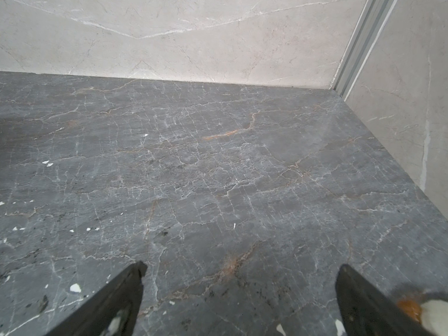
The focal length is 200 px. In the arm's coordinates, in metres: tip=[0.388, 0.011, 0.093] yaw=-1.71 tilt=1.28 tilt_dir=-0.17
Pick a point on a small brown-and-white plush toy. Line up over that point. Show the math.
Small brown-and-white plush toy: pixel (446, 318)
Where the gripper would land: (233, 315)
Gap right in the image ≈ 0.157 m
Gap up in the image ≈ 0.000 m
Image right, in the arm's axes = (cos(yaw), sin(yaw)) = (cos(-1.71), sin(-1.71)) = (-0.139, -0.990)
Image up, in the arm's axes = (-sin(yaw), cos(yaw)) = (0.990, -0.139)
Move = gap right × image right + gap up × image up = 0.157 × (-0.139, -0.990) + 0.000 × (0.990, -0.139) = (-0.022, -0.155) m
New position = tip + move = (0.388, 0.011) + (-0.022, -0.155) = (0.366, -0.144) m
Distance to move = √((-0.022)² + (-0.155)²) = 0.157 m
Already lined up (within 0.02 m)? 0.157 ≥ 0.02, so no
